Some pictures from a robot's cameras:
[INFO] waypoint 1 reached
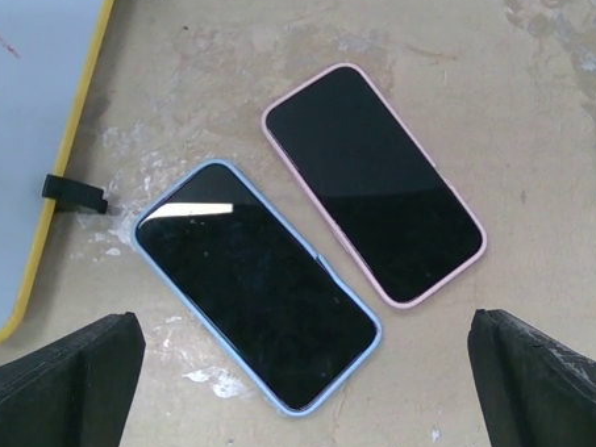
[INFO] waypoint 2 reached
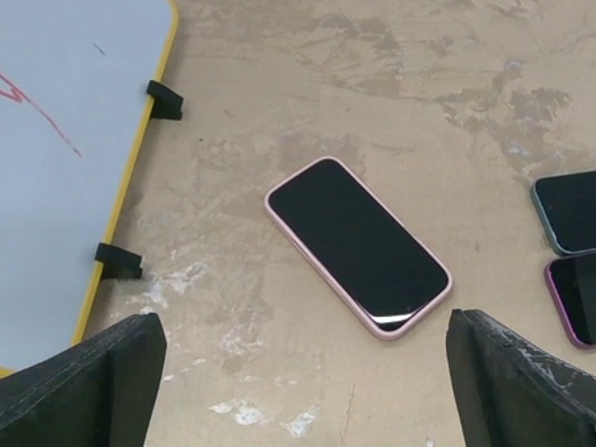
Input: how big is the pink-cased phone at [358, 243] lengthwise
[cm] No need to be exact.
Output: 15 centimetres.
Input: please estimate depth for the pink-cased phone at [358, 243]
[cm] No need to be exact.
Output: 43 centimetres.
